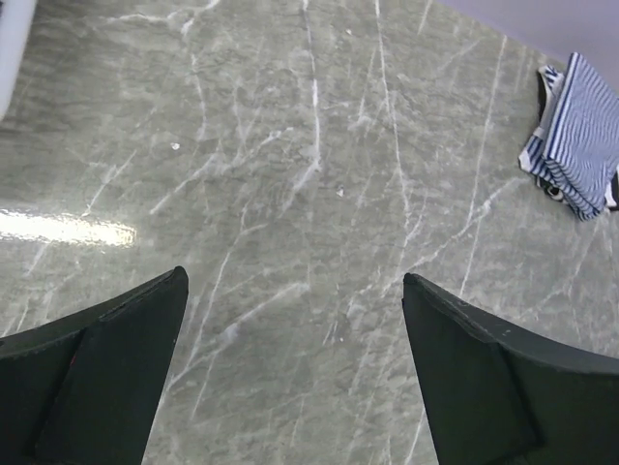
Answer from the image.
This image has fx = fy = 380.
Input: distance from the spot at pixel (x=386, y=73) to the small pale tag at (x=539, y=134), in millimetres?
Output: About 264 mm apart.
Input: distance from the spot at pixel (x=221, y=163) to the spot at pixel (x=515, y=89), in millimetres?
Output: About 473 mm apart.
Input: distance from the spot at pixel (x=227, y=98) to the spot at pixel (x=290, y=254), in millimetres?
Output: About 167 mm apart.
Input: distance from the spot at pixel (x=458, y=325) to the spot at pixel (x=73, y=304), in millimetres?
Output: About 311 mm apart.
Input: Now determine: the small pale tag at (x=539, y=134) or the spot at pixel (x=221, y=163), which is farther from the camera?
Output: the small pale tag at (x=539, y=134)
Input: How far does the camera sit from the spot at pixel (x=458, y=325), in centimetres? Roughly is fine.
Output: Close to 9 cm.
